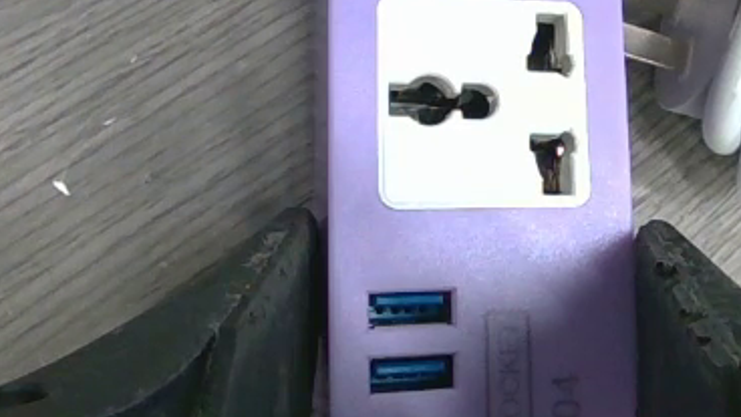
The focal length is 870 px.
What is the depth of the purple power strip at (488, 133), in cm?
13.7
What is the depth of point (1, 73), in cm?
14.4
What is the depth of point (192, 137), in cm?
15.2
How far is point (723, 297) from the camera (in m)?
0.107
